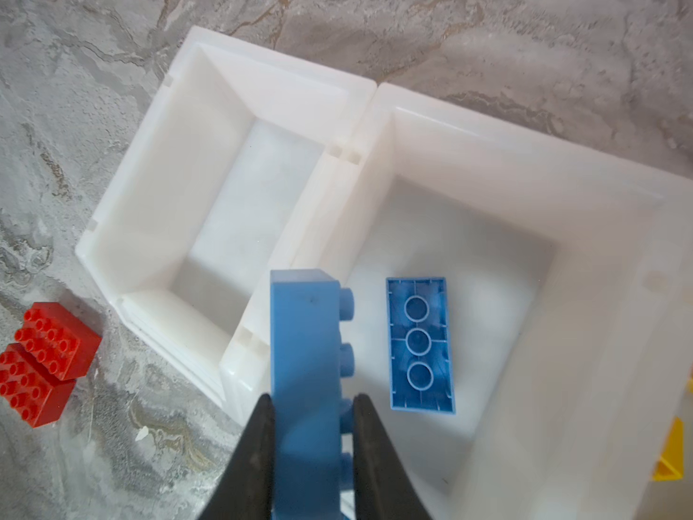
> After a horizontal flip of the picture, which one should I tell a viewer is the rightmost, the blue lego @ x=418, y=300 or the red lego @ x=38, y=395?
The red lego.
> If a robot mixed up left and right and fetched what it thought was the left one of the blue lego @ x=418, y=300 and the red lego @ x=38, y=395 in this image, which would it bring, the blue lego @ x=418, y=300 or the red lego @ x=38, y=395?
The blue lego.
